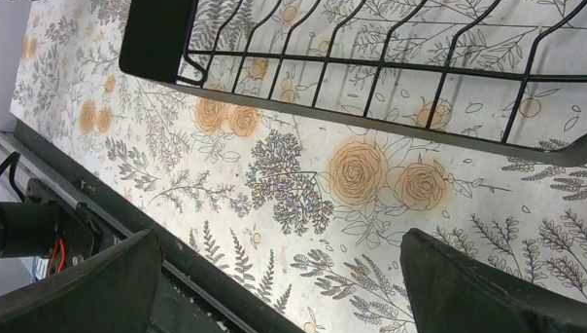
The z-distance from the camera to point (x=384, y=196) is 24.5 centimetres.
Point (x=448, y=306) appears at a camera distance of 10.6 centimetres.
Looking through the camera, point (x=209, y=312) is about 32.6 centimetres away.
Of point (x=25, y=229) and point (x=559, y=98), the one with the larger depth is point (x=25, y=229).
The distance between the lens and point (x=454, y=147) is 22.4 centimetres.
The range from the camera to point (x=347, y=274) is 25.4 centimetres.
